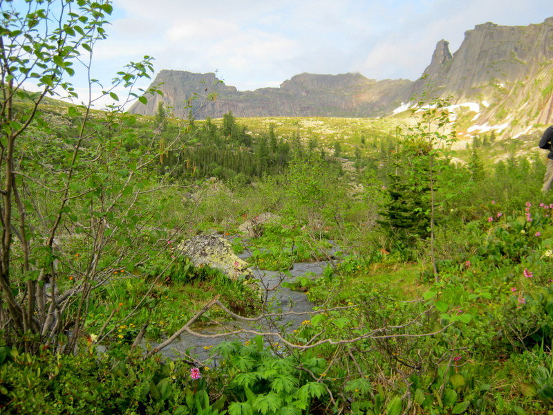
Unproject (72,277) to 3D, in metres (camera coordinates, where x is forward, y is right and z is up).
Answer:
(4.16, -2.66, -0.92)

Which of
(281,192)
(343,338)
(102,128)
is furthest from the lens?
(281,192)

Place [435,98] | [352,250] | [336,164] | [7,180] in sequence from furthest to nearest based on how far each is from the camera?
[336,164], [352,250], [435,98], [7,180]

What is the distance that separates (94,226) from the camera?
9.07 ft

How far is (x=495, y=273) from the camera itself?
5.55 metres

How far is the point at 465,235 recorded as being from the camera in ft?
22.9

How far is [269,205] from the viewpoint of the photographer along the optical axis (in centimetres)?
2161

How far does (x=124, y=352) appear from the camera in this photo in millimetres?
2607

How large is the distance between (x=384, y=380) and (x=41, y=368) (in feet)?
8.40

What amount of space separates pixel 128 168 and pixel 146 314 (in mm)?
3228

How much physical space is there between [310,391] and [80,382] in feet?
5.07

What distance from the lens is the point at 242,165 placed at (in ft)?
150

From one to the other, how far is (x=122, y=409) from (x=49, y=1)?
270 cm

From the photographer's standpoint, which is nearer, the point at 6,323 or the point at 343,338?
the point at 6,323

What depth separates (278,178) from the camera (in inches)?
998

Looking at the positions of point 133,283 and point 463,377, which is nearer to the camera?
point 463,377

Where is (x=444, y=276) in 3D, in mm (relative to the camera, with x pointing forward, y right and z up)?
(3252, 1717, -702)

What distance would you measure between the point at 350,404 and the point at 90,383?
196 centimetres

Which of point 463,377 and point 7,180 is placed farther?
point 463,377

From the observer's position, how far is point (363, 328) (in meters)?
3.16

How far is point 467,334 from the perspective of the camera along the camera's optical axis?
3137 mm

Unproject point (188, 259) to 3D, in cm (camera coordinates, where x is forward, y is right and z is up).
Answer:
(727, -201, -117)

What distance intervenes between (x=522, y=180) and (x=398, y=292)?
11.3 metres
